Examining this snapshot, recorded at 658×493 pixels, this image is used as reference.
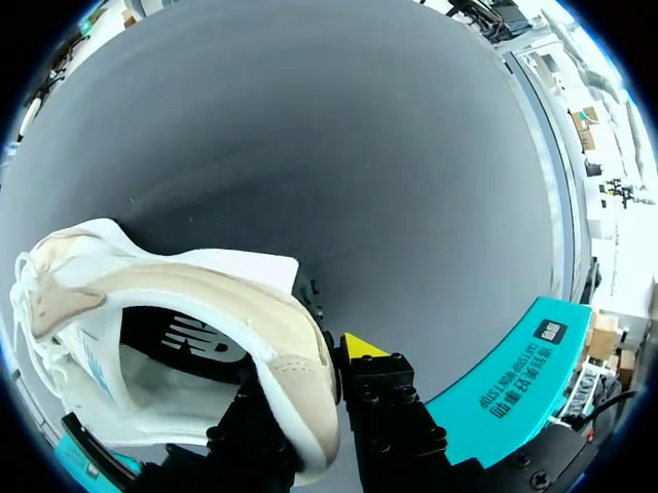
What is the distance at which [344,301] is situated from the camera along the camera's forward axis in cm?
16.3

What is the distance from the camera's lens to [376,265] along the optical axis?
0.168 m

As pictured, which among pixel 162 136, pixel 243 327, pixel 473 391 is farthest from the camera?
pixel 473 391

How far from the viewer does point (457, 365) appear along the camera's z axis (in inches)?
8.04

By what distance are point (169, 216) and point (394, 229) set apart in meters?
0.175

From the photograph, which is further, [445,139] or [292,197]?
[445,139]

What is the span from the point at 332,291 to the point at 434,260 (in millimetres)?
99

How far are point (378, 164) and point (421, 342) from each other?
0.552ft

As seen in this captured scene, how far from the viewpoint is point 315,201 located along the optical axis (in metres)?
0.153

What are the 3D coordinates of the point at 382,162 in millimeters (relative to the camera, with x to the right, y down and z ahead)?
(46, -74, 165)

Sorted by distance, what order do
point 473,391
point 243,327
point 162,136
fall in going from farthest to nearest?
point 473,391 → point 162,136 → point 243,327

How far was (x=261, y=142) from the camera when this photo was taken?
141 millimetres

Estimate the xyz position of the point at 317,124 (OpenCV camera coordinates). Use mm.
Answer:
(-8, -100, 150)

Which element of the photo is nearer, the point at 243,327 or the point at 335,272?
the point at 243,327

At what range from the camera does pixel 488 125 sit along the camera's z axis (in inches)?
8.15

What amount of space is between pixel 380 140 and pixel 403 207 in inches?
2.43

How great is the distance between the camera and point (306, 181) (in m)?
0.151

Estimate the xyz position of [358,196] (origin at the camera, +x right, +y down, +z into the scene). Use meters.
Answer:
(0.024, -0.042, 0.161)

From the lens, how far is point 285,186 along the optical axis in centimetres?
14.8

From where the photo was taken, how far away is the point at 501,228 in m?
0.212

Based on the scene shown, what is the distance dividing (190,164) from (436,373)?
0.310 metres

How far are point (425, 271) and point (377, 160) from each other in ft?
0.343

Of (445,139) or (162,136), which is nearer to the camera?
(162,136)
